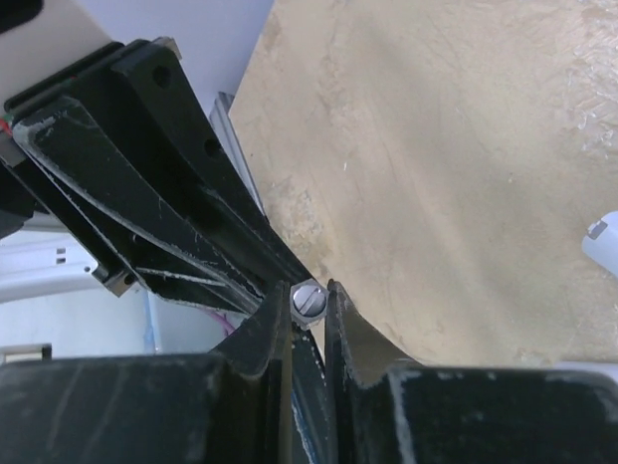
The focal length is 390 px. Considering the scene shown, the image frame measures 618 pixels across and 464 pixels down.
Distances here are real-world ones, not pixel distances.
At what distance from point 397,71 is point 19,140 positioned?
279 millimetres

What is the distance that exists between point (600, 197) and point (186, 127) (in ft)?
0.676

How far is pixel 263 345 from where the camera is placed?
0.084 meters

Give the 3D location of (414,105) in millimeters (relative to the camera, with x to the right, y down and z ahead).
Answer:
(83, -99, 307)

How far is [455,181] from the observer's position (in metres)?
0.273

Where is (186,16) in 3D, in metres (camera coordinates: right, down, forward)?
(-0.163, -0.286, 0.523)

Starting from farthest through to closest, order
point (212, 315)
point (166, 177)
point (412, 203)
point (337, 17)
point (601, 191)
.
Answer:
point (212, 315) → point (337, 17) → point (412, 203) → point (601, 191) → point (166, 177)

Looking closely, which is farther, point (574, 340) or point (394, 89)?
point (394, 89)

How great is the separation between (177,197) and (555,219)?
0.201 metres

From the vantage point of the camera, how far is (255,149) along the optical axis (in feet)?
1.756

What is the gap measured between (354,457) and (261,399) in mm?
13

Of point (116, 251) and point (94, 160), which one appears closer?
point (94, 160)

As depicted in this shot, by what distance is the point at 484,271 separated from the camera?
25.1 cm

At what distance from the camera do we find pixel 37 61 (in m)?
0.135

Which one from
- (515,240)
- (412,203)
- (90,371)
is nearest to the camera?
(90,371)

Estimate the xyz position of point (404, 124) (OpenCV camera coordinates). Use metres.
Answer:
(0.077, -0.086, 0.315)

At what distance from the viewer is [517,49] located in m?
0.240

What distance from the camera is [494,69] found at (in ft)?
0.830

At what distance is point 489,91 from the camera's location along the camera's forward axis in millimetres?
255

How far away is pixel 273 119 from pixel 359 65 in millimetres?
163

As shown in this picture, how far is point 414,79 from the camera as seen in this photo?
0.308 metres

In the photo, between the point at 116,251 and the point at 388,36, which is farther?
the point at 388,36

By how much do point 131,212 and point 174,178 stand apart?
27 mm
